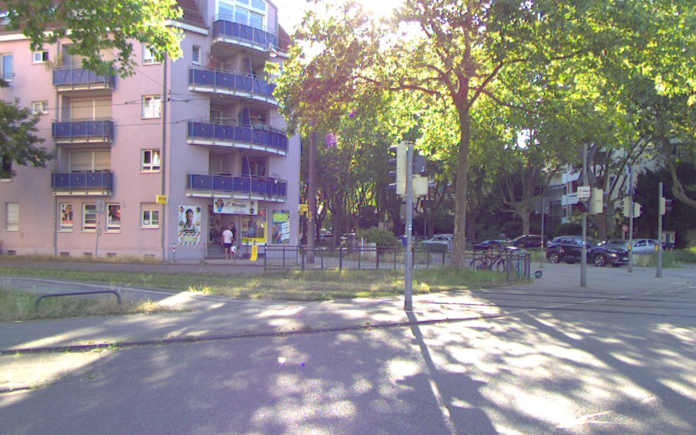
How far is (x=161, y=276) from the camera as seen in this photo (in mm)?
18310

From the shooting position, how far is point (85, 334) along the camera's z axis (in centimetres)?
835

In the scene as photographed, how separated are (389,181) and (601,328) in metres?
5.07

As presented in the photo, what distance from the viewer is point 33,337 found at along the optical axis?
319 inches

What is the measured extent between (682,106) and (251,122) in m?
33.6

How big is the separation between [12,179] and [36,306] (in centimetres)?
2557

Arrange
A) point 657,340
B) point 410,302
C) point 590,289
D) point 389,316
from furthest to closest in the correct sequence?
point 590,289, point 410,302, point 389,316, point 657,340

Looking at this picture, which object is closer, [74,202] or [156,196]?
[156,196]

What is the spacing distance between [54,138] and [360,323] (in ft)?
90.0

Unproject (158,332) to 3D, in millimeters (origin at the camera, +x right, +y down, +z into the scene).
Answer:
(-2863, 1668, 8618)

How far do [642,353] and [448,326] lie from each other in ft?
10.0

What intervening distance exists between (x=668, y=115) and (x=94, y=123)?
35.9m

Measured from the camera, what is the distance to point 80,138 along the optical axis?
31.4 m

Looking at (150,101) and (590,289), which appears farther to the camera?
(150,101)

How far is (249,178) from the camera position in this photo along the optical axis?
1295 inches

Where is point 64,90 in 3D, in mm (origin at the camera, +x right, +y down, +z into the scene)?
(-15803, -6766, 31857)

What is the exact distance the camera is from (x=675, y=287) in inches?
700

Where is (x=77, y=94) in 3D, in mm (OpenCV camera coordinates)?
(-15222, -6634, 32190)

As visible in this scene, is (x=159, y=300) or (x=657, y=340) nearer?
(x=657, y=340)

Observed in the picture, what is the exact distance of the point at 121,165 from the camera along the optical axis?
1215 inches

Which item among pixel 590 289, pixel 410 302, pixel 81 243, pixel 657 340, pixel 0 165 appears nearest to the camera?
pixel 657 340

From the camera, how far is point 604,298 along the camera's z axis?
14.6m

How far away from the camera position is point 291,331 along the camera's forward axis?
30.3 feet
